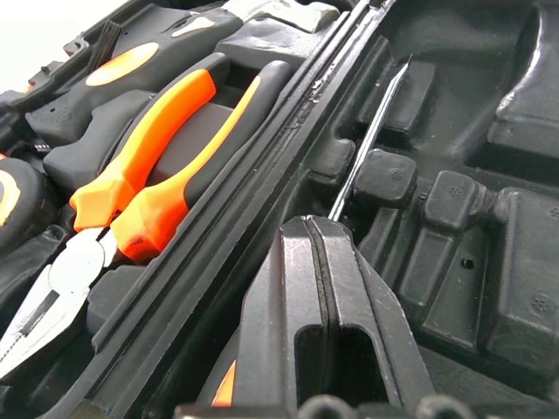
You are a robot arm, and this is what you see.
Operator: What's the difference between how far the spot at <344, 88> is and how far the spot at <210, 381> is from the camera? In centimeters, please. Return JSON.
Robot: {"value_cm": 5}
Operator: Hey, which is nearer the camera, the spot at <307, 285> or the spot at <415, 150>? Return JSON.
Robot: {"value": "spot at <307, 285>"}
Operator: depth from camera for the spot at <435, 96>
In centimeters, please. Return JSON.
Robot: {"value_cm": 15}
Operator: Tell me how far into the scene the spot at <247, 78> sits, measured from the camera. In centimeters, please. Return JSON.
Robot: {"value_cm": 16}
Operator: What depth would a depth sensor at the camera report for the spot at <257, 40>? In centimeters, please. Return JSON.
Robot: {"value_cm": 17}
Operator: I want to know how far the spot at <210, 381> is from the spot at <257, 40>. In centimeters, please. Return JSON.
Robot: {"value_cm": 15}
